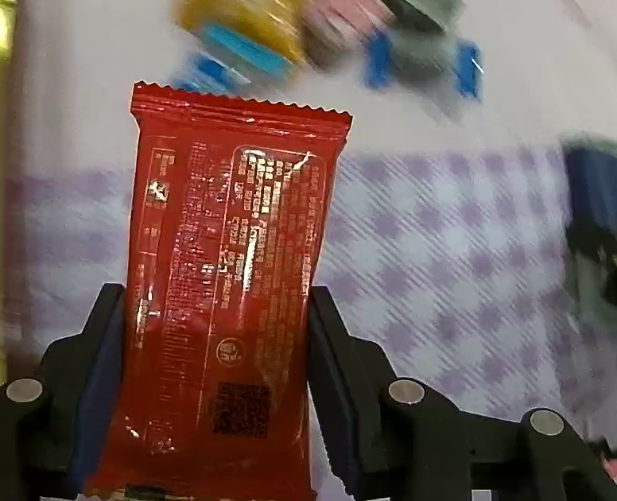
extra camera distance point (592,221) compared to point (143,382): 5.4 in
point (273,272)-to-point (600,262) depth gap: 4.6 in
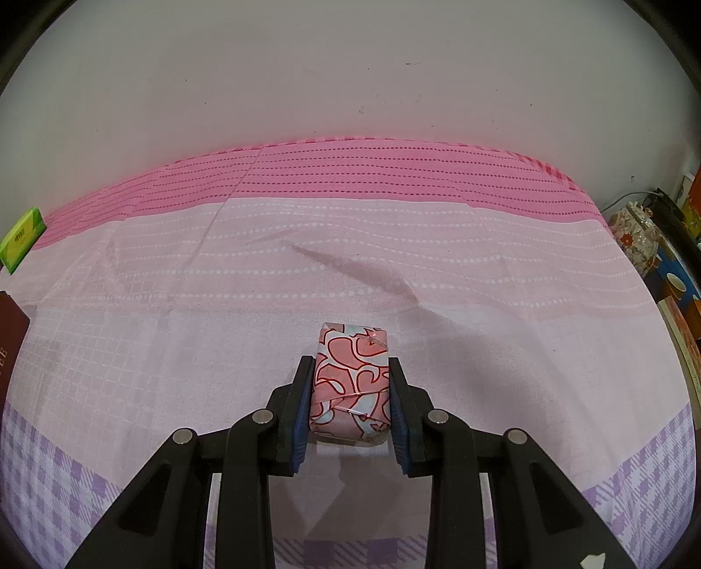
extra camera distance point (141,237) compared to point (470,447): 5.6 in
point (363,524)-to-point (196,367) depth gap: 1.7 in
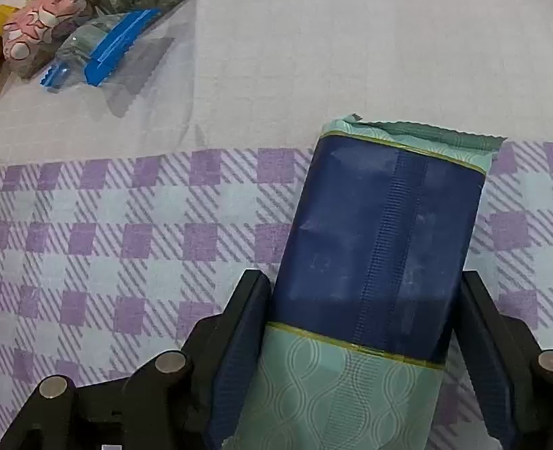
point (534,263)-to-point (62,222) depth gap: 1.4 in
